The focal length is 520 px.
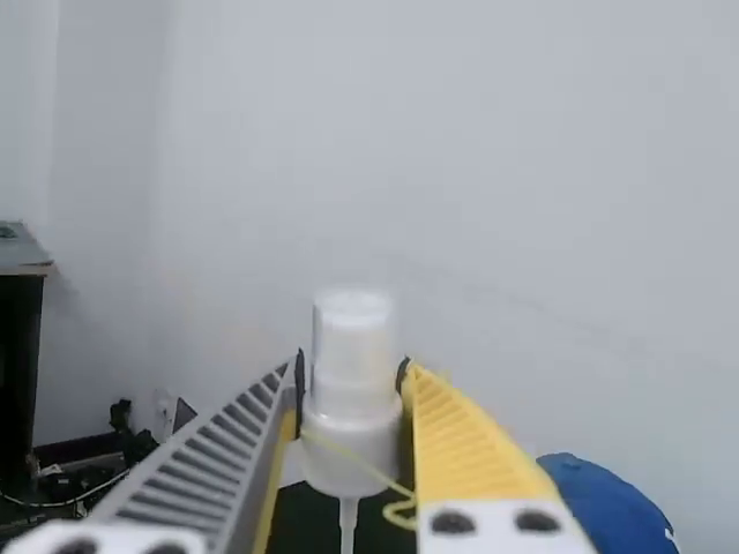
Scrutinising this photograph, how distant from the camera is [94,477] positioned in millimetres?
1648

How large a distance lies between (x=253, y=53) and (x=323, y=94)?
236 millimetres

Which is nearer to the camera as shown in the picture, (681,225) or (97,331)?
(681,225)

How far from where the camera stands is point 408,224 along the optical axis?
2.654 feet

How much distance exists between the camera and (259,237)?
1.093 m

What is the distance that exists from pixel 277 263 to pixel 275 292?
63 millimetres

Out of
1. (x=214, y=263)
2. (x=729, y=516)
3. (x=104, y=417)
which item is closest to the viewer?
(x=729, y=516)

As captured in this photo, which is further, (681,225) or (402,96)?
(402,96)

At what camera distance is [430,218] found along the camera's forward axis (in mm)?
778

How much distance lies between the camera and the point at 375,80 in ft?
2.739

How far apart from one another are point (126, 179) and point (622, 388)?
1.310 m

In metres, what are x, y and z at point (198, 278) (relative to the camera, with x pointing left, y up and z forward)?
(0.390, -0.020, 1.291)

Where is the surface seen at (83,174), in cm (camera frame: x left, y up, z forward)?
(74.2, 26.0, 143.4)

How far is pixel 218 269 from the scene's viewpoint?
1221mm

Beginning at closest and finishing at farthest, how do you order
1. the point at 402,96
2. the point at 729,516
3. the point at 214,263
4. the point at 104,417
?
the point at 729,516 < the point at 402,96 < the point at 214,263 < the point at 104,417

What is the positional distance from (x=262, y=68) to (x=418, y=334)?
0.614 metres

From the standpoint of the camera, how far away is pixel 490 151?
2.286ft

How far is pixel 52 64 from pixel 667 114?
140.9 cm

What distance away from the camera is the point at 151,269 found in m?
1.449

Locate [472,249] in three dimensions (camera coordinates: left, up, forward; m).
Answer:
(-0.161, 0.029, 0.728)

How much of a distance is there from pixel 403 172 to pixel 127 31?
0.951 meters

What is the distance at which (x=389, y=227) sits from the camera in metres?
0.836

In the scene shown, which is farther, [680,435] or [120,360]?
[120,360]
